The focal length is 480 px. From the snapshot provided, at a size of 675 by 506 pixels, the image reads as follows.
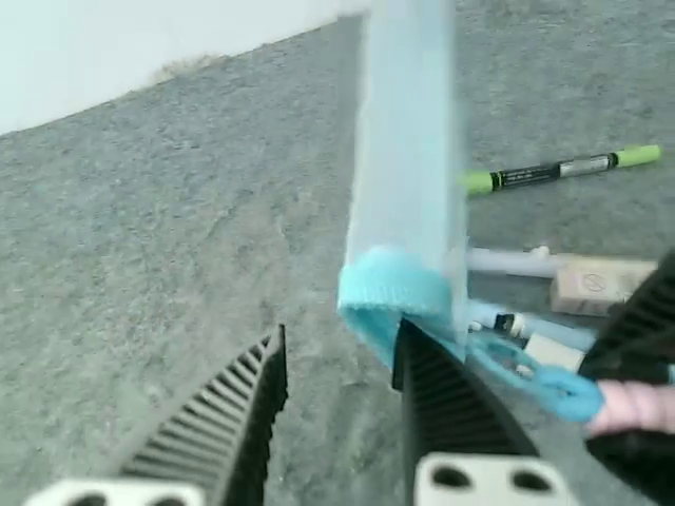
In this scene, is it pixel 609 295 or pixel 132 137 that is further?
pixel 132 137

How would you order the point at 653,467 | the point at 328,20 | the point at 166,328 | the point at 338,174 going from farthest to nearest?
the point at 328,20, the point at 338,174, the point at 166,328, the point at 653,467

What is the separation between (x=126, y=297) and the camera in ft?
0.886

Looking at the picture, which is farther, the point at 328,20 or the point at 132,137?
the point at 328,20

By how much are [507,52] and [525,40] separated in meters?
0.020

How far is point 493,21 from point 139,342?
0.362 metres

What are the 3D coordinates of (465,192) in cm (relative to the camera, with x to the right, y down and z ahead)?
(7.6, -3.6, 28.0)

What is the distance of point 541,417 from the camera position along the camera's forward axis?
0.200 m

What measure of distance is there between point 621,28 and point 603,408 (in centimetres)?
35.7

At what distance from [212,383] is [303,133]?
0.264m

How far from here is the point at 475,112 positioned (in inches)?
12.98

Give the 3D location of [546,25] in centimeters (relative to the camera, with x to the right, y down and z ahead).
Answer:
(16.8, -18.1, 38.0)

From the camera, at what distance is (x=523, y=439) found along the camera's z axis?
0.280 ft

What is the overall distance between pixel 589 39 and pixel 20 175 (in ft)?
1.436

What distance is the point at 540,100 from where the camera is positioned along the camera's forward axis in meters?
0.327

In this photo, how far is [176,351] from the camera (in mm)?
244

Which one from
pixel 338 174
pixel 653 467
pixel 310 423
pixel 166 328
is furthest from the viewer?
pixel 338 174

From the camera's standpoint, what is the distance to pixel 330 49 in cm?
40.1

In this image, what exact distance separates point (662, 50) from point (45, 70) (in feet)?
1.509

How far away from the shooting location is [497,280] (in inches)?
9.61

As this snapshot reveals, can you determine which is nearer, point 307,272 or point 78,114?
point 307,272

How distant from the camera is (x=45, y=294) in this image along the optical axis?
280mm

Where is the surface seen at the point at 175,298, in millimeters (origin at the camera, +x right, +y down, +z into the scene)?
(-89, 25, 265)
